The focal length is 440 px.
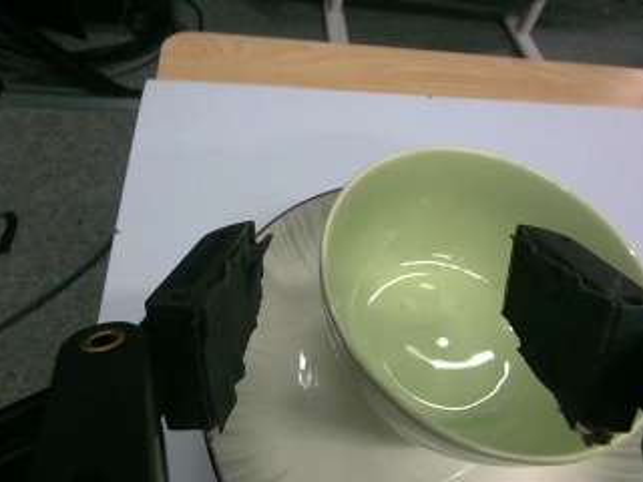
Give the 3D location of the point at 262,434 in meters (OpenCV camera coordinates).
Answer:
(-0.022, 0.072, 0.164)

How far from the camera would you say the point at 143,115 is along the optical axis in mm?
272

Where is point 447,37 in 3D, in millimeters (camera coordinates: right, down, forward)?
(466, -755, 1586)

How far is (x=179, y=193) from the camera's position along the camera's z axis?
24.1 centimetres

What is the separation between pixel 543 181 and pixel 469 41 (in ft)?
5.41

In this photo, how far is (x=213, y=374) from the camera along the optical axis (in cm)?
7.5

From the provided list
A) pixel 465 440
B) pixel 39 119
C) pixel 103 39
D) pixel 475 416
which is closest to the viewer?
pixel 465 440

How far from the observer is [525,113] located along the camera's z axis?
329 millimetres

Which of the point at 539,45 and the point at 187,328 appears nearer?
the point at 187,328

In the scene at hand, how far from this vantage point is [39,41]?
1052mm

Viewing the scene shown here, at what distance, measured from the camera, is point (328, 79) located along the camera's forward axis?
0.35m

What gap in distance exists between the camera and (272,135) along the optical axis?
277mm

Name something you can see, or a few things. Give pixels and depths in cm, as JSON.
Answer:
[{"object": "white plate", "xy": [290, 382], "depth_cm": 18.0}, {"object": "pale green bowl", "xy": [461, 330], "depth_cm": 20.4}]

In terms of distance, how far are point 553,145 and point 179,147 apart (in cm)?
25.8

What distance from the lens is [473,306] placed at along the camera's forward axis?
20.7 centimetres

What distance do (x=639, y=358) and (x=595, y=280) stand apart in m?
0.01

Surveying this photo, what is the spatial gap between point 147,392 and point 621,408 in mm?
77

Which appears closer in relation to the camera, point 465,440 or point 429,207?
point 465,440
